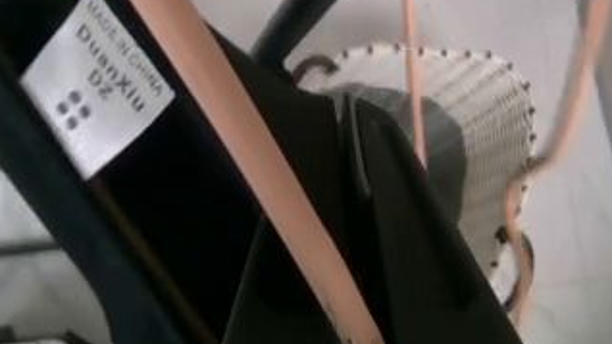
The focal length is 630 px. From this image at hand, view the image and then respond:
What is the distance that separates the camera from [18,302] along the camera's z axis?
99.9cm

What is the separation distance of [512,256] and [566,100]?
73.0 cm

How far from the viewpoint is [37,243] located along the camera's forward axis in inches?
39.80

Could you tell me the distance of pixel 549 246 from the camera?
1.281 meters

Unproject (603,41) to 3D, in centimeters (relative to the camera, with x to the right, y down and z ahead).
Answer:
(63.3, -28.0, 133.2)

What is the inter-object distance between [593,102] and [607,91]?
36mm

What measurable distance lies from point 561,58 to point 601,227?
368mm

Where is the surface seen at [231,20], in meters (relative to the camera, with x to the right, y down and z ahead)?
(-0.140, -0.285, 1.153)

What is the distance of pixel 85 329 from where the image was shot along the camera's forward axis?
1020 millimetres

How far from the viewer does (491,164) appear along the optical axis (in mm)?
837

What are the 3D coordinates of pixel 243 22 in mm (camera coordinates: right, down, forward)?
(-119, -283, 1157)

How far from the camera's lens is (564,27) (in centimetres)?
136.1

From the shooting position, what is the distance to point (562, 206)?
4.262 feet

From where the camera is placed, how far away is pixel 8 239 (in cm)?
100.6

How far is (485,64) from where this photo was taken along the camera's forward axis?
804 millimetres
